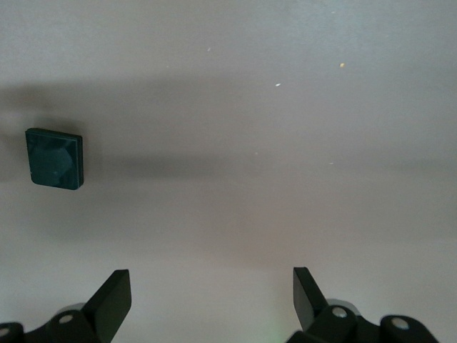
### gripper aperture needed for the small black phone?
about 3.0 inches

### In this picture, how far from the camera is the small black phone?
about 15.6 inches

